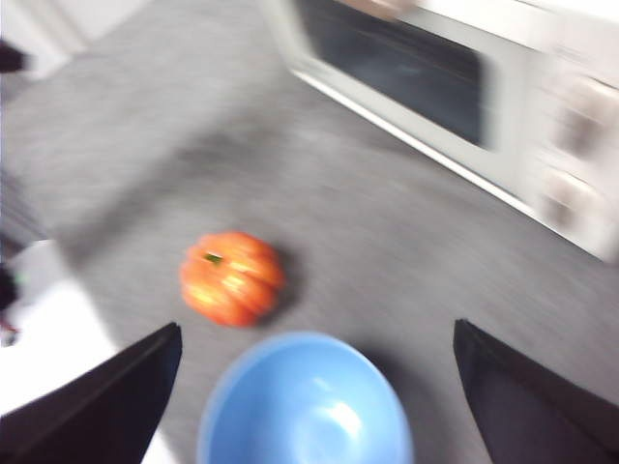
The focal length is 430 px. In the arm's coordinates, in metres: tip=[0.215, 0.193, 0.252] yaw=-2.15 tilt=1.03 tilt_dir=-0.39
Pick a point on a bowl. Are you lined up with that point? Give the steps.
Bowl: at (305, 406)
Spot straight below the gripper: (405, 449)
Error right in the picture ~ -0.078 m
Error up in the picture ~ 0.041 m
Picture right, in the arm's axes = (cos(yaw), sin(yaw)) = (cos(-2.15), sin(-2.15)) = (-0.547, -0.837)
Picture up, in the arm's axes = (-sin(yaw), cos(yaw)) = (0.837, -0.547)
Move = error right * picture right + error up * picture up = -0.078 * (-0.547, -0.837) + 0.041 * (0.837, -0.547) = (0.077, 0.043) m
Goal = tip + move = (0.215, 0.193) + (0.077, 0.043) = (0.292, 0.236) m
Distance to move = sqrt(0.077**2 + 0.043**2) = 0.088 m
Lined up (within 0.02 m)? 0.088 >= 0.02, so no
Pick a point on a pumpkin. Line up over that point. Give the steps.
Pumpkin: at (232, 276)
Spot straight below the gripper: (405, 449)
Error right in the picture ~ -0.126 m
Error up in the picture ~ 0.135 m
Picture right, in the arm's axes = (cos(yaw), sin(yaw)) = (cos(-2.15), sin(-2.15)) = (-0.547, -0.837)
Picture up, in the arm's axes = (-sin(yaw), cos(yaw)) = (0.837, -0.547)
Move = error right * picture right + error up * picture up = -0.126 * (-0.547, -0.837) + 0.135 * (0.837, -0.547) = (0.182, 0.032) m
Goal = tip + move = (0.215, 0.193) + (0.182, 0.032) = (0.397, 0.225) m
Distance to move = sqrt(0.182**2 + 0.032**2) = 0.185 m
Lined up to begin with (within 0.02 m)? 0.185 >= 0.02, so no
